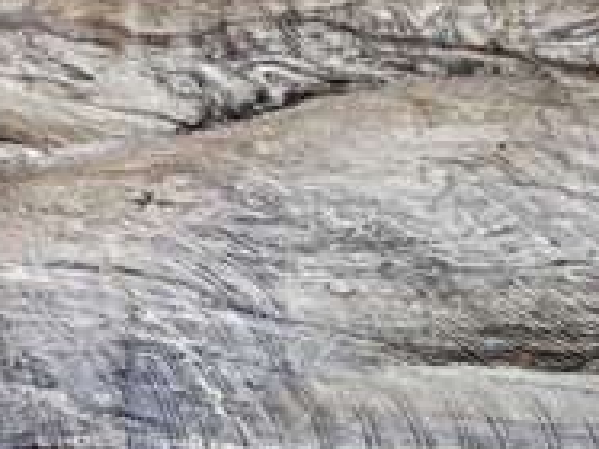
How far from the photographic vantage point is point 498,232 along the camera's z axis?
6.36 m

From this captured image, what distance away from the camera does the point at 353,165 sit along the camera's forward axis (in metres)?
6.47

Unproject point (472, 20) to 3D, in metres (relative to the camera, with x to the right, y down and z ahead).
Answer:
(0.34, -0.40, 6.80)

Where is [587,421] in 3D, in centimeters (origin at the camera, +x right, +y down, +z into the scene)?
(52, 35, 616)

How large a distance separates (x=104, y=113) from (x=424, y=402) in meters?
1.02

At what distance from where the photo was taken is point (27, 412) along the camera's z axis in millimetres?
6258

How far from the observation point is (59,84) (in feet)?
22.5

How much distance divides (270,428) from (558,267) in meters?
0.61

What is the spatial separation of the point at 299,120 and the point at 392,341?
543 millimetres

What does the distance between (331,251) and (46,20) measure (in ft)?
2.95

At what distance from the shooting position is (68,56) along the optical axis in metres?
6.88

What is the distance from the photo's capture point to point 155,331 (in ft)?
20.7

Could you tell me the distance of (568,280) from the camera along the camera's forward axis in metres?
6.31

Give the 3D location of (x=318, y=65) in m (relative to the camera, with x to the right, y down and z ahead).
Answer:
(0.04, -0.31, 6.84)

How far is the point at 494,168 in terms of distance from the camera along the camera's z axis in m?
6.42

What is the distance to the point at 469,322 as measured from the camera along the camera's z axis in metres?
6.31
